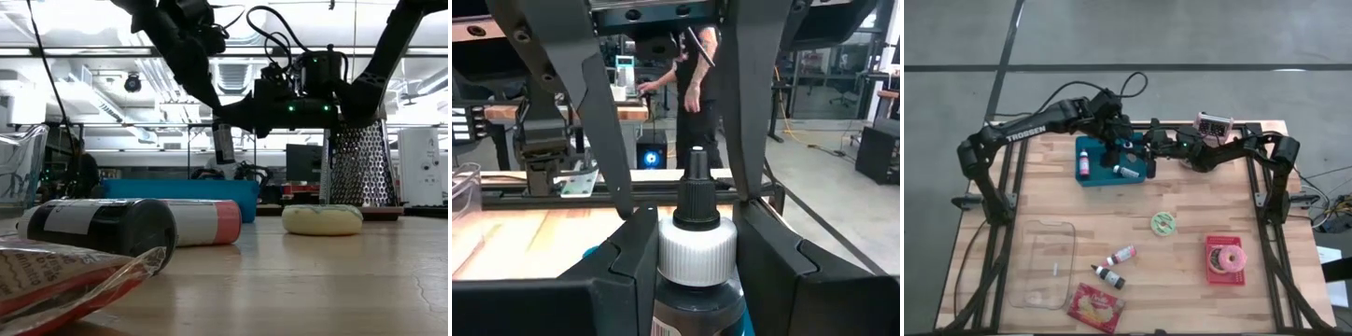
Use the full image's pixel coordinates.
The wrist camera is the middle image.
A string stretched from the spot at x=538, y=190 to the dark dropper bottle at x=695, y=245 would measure 48.5 centimetres.
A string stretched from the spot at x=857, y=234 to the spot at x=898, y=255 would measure 26.1 centimetres.
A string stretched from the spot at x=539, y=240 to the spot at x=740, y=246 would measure 40.0 centimetres.
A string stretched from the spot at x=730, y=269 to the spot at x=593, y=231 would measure 38.8 centimetres.
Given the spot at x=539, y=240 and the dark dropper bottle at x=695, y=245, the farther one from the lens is the spot at x=539, y=240.
